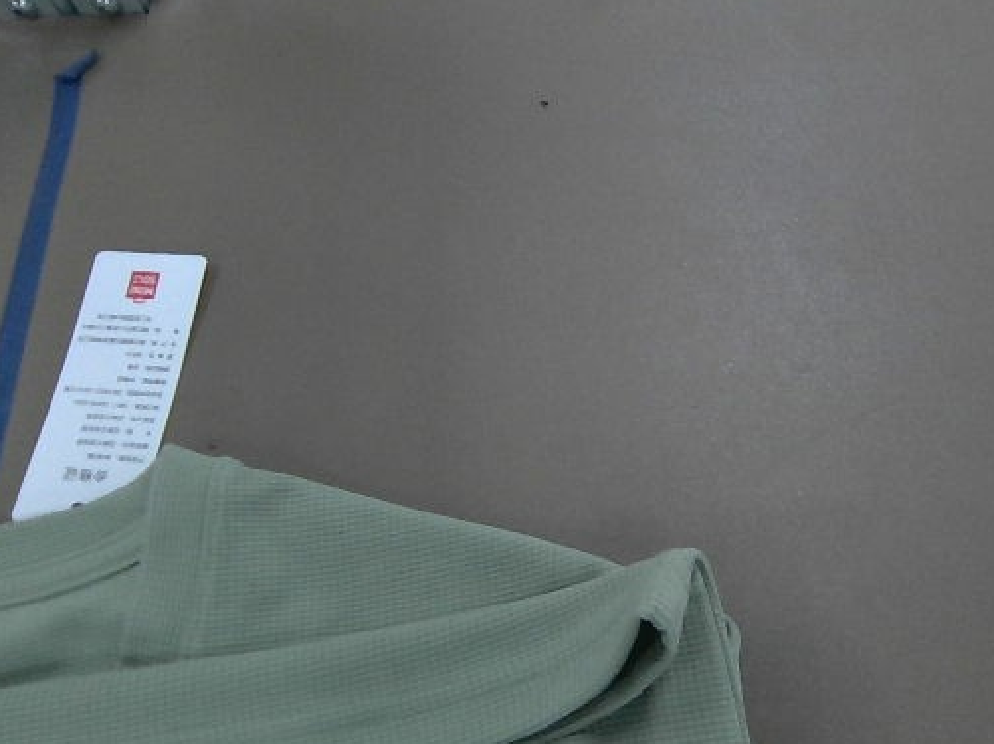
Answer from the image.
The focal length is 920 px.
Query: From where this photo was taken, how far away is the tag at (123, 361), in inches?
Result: approximately 12.3 in
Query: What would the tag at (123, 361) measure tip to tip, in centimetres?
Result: approximately 9.1 cm
